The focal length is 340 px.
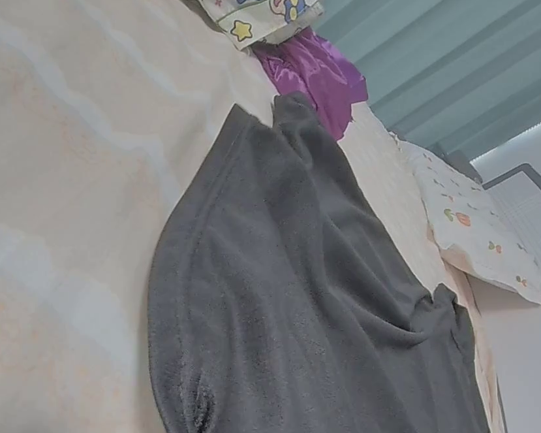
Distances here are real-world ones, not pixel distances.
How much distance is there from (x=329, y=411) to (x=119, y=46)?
227 mm

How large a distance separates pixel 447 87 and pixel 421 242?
4.032 ft

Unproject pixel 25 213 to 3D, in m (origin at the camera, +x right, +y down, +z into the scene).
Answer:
(-0.073, -0.003, 0.086)

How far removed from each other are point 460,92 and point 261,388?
1824 millimetres

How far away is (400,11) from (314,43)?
130.0cm

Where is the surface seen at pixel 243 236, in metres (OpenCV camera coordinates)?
(-0.012, 0.009, 0.150)

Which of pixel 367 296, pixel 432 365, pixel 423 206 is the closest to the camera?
pixel 367 296

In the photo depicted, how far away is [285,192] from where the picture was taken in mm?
184

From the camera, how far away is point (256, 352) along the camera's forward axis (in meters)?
0.123

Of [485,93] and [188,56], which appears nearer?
[188,56]

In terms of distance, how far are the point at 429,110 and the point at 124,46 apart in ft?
5.700

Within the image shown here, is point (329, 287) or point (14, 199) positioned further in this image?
point (329, 287)

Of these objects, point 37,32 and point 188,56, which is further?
point 188,56

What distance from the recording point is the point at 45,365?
69mm

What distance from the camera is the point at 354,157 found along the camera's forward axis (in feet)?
1.690

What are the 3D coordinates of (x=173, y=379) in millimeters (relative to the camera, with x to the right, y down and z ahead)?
(-28, 48, 91)

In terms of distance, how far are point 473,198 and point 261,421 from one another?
120.8 cm

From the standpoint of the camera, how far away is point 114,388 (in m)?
0.080

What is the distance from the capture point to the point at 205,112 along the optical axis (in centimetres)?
21.4

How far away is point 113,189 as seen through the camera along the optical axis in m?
0.120

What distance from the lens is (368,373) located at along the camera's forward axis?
0.187m

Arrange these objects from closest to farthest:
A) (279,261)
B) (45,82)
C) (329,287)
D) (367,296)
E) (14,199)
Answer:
(14,199) → (45,82) → (279,261) → (329,287) → (367,296)

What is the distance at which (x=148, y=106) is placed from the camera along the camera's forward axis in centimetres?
16.9
